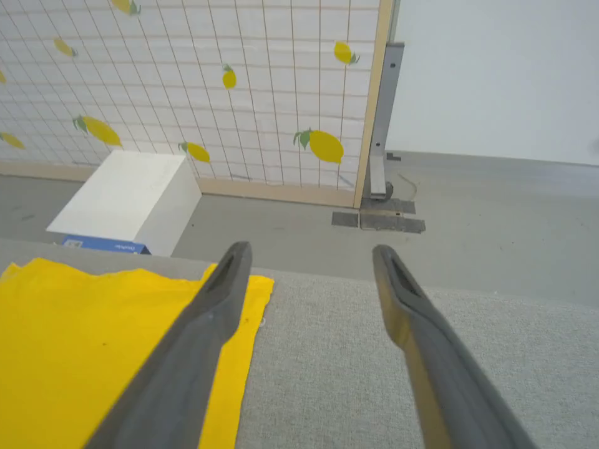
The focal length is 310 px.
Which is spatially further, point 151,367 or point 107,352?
point 107,352

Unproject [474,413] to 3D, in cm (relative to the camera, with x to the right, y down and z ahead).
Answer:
(3.3, 3.5, 5.6)

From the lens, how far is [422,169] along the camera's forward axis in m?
0.950

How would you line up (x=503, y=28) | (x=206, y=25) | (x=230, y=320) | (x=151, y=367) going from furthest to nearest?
(x=503, y=28) → (x=206, y=25) → (x=230, y=320) → (x=151, y=367)

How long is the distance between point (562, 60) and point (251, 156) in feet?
2.459

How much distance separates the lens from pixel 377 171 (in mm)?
848

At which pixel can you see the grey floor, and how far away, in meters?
(289,231), 0.827 meters

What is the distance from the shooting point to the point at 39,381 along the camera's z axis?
25.7 centimetres

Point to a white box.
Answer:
(126, 199)

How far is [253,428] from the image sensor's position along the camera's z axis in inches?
9.16

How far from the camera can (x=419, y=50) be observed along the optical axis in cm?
69.8

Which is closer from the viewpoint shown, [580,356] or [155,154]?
[580,356]

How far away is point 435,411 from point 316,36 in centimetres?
61.2

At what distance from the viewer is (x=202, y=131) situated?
746mm

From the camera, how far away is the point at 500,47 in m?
0.665

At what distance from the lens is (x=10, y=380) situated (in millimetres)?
258

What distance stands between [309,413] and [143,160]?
780 millimetres

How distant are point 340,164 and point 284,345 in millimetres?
554

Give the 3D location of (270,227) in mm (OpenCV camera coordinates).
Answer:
(-78, 9, 837)
